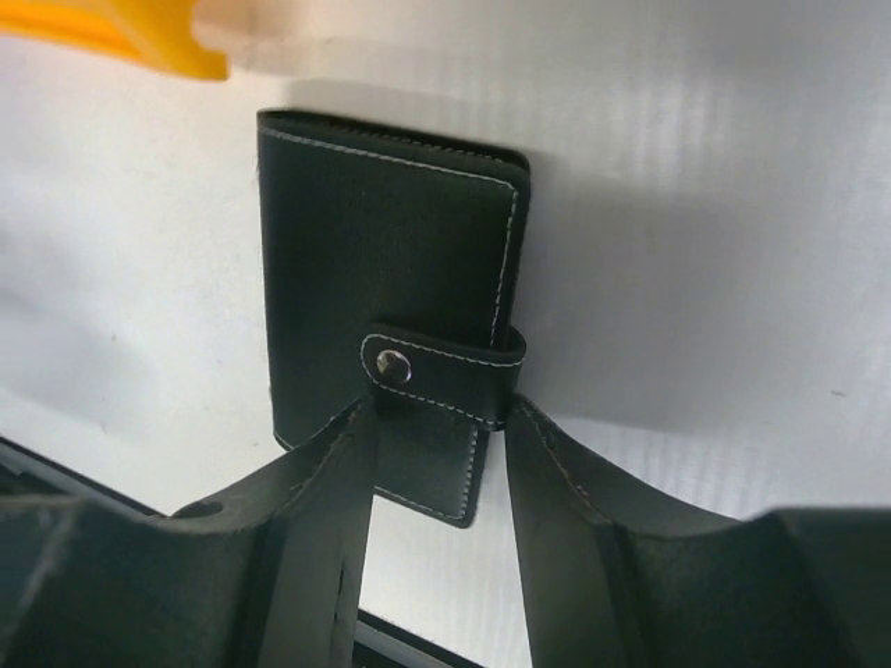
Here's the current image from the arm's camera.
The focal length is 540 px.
Question: Relative to my gripper, is the card holder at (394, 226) on the left or the right?
Answer: Left

Question: How far are you from the strap? Measure from the fingertips.
Answer: 23 mm

Question: Would you say the orange bin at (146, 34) is less than 150 mm from the gripper's fingertips?
Answer: Yes

Question: Along the approach axis only, how far from the fingertips to the card holder?
Answer: 19 mm

